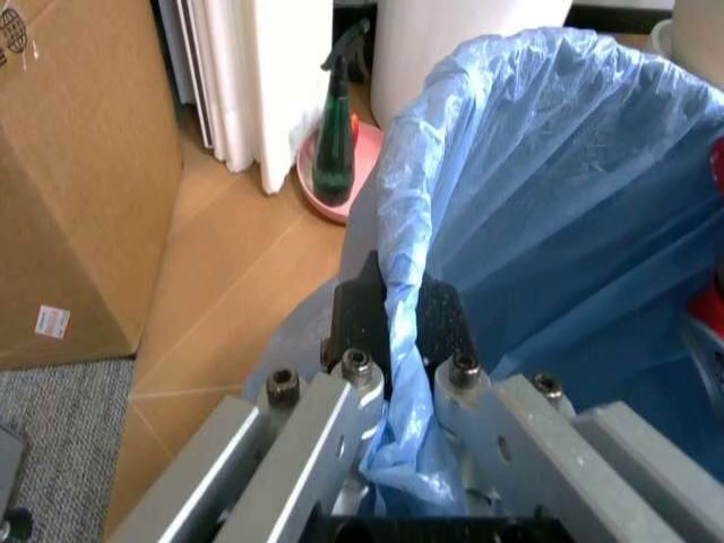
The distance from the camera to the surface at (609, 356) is 22.5 centimeters.
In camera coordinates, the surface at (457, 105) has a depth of 12.4 centimeters.
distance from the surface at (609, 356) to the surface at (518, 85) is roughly 15.2 centimeters
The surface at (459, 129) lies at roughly 13.2 centimeters from the camera.
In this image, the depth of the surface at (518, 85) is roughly 14.8 centimeters.
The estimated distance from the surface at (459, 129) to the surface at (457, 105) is 0.9 centimeters.
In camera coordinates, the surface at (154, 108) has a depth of 55.5 centimeters.
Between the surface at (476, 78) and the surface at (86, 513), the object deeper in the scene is the surface at (86, 513).
